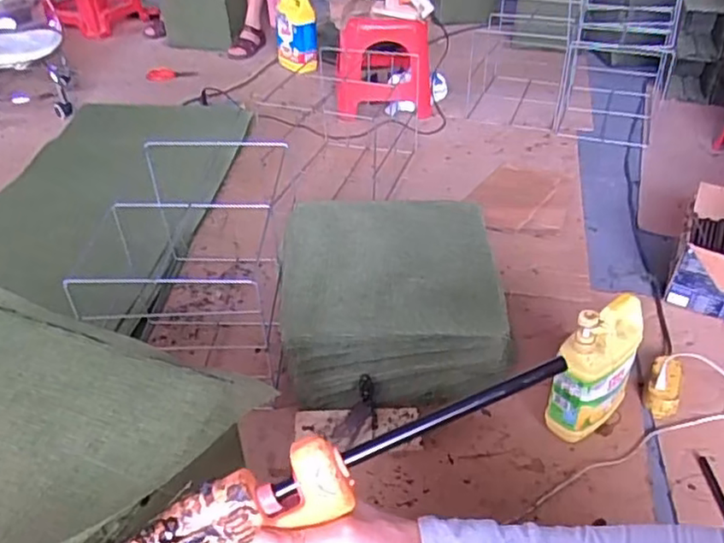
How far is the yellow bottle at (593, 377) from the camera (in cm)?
97.2
